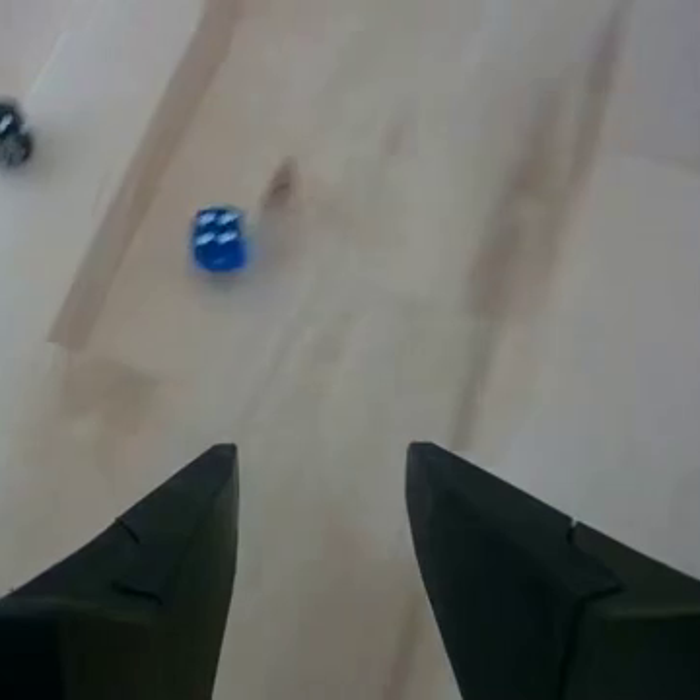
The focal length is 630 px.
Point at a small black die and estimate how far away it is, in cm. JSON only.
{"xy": [0, 129], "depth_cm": 18.7}
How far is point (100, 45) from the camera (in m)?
0.210
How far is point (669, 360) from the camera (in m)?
0.169
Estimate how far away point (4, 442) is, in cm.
17.3
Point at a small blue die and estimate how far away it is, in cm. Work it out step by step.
Pixel: (216, 242)
Opposite edges: (218, 207), (218, 271)
Size in the image = 271 - 207 = 64 px
True size ≈ 1.8 cm
Distance = focal length · true size / size in the image = 630 · 1.8 / 64 = 17.7 cm
